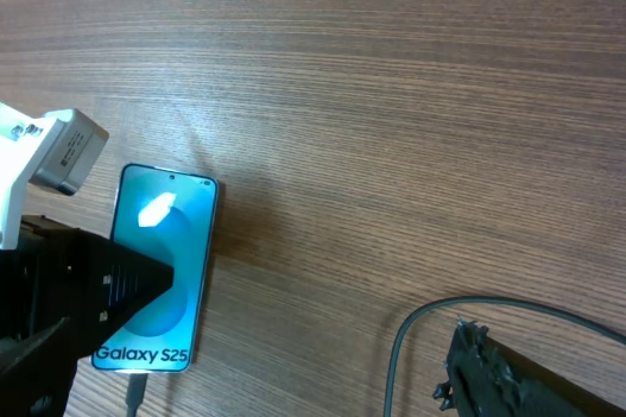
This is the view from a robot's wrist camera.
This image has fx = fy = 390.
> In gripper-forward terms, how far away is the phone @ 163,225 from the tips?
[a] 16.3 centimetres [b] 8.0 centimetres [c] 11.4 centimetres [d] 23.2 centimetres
[a]
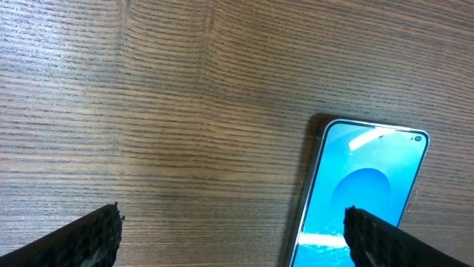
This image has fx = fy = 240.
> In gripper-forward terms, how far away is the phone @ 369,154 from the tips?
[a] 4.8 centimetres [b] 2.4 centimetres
[a]
